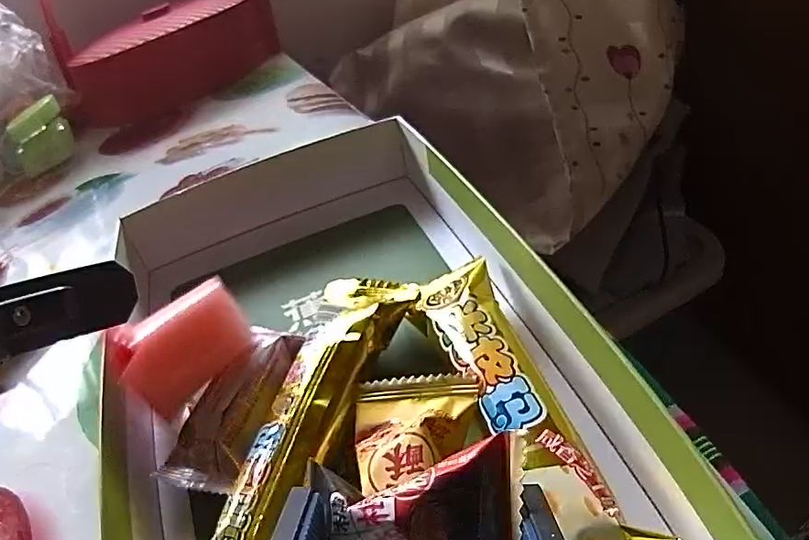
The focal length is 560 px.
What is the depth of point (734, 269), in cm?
85.7
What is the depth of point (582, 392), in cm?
17.1
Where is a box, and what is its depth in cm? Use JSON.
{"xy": [364, 196], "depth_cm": 27.5}
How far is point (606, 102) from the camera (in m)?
0.55
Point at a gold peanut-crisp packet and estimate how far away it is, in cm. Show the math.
Position in the image: (312, 403)
Edge pixels: (265, 424), (325, 458)
Size in the image = √((325 - 265)² + (458 - 424)²) = 69 px
Real size ≈ 2.1 cm
Distance from the camera = focal length · real size / size in the image = 560 · 2.1 / 69 = 17.0 cm
